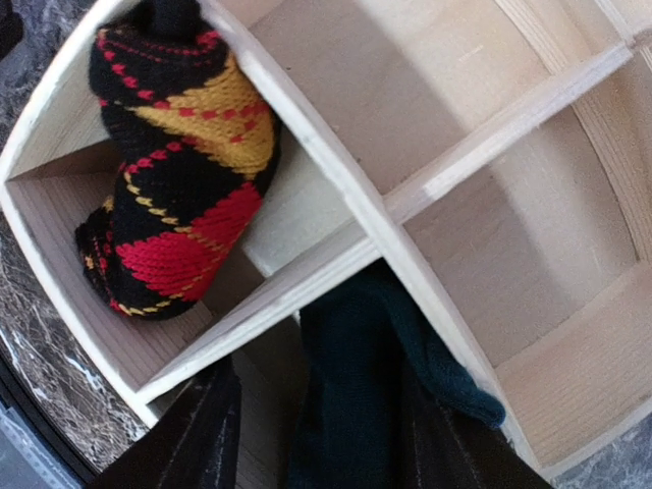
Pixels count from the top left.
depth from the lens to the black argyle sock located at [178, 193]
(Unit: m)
0.064

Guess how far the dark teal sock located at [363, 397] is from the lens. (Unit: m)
0.080

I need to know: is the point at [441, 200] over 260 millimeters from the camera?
No

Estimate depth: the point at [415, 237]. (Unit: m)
0.108

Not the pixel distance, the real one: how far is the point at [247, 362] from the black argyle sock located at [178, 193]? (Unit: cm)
7.3

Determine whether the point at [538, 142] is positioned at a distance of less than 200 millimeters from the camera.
Yes

